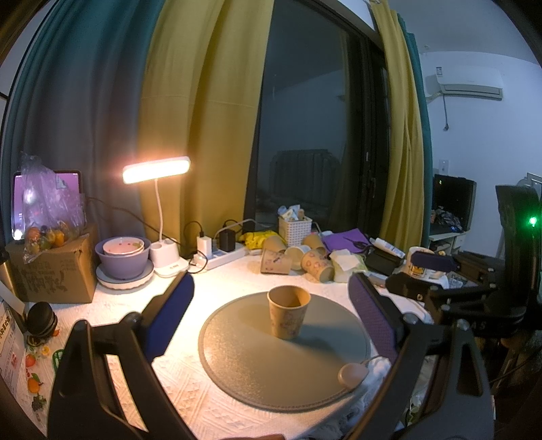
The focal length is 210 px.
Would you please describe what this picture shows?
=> It shows a cluttered white table by a tall window with curtains, with a brown cup on a round grey mat, a lit lamp, various items along the back and black robot arms nearby.
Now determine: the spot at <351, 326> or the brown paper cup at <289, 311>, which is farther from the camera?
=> It's the spot at <351, 326>.
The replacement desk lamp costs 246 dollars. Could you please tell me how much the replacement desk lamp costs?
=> The replacement desk lamp costs 246 dollars.
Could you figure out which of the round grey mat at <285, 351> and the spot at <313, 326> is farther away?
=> The spot at <313, 326> is deeper.
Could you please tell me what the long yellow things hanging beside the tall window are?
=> Yellow curtains
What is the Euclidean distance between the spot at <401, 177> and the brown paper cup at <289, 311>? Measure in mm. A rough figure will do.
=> About 1155 mm apart.
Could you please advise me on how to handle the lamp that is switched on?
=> Hold it by its stand or base and avoid touching the lit head, as it may be hot.
